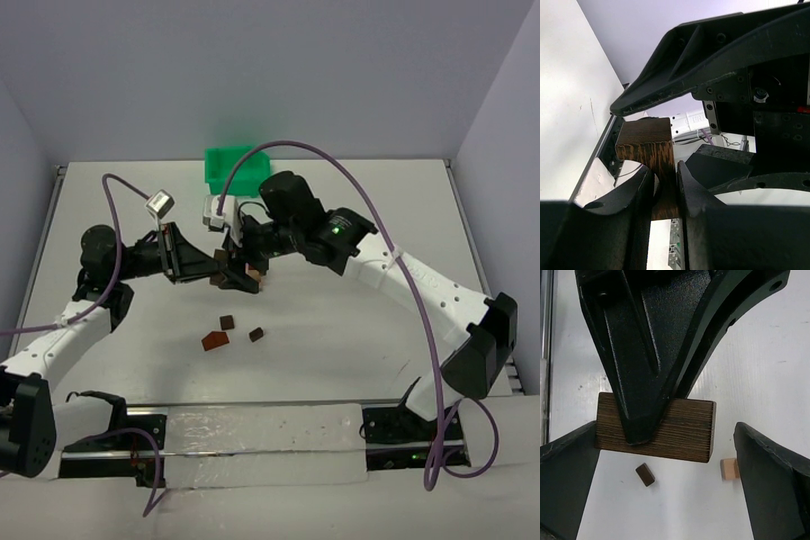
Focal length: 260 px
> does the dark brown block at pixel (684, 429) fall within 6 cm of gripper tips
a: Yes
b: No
a: Yes
